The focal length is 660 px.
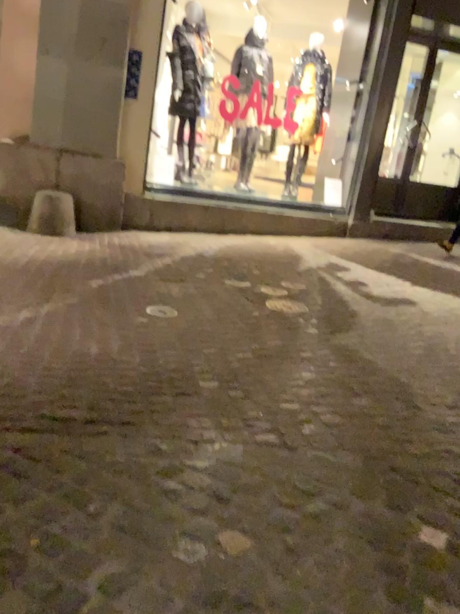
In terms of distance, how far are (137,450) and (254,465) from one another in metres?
0.41

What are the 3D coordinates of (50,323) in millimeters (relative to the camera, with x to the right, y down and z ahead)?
(-991, 91, 3648)

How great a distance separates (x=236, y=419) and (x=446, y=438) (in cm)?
85

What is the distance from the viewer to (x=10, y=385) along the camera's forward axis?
2702 mm

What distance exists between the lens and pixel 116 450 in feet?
7.37

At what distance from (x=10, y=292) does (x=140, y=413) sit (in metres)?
2.02

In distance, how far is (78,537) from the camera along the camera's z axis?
177 centimetres

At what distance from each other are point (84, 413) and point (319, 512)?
0.99m

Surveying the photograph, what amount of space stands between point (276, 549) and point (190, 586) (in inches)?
11.5

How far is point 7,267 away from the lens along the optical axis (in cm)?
490

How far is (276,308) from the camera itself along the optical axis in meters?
4.50

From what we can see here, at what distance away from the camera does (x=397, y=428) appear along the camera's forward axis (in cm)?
270

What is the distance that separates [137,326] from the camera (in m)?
3.76

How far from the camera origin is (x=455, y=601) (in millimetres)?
1709

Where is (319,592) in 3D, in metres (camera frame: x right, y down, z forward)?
(0.23, 0.73, 1.68)

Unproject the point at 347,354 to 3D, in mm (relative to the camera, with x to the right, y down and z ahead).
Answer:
(648, 261, 3647)

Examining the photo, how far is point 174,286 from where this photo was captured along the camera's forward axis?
4837 mm
